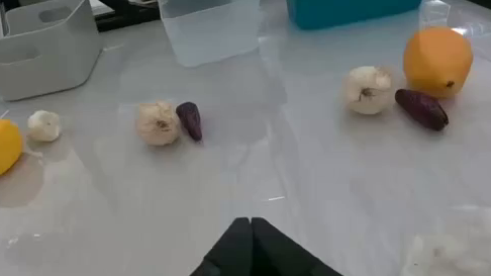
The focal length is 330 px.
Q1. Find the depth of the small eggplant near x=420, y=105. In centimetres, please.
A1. about 26.5 cm

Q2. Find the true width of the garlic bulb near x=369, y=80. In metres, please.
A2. about 0.039 m

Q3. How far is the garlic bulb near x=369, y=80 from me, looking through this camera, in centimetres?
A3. about 27.0 cm

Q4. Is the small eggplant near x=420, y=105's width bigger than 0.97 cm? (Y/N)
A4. Y

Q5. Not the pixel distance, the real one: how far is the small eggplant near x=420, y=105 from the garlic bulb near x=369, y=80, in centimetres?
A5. about 4.6 cm

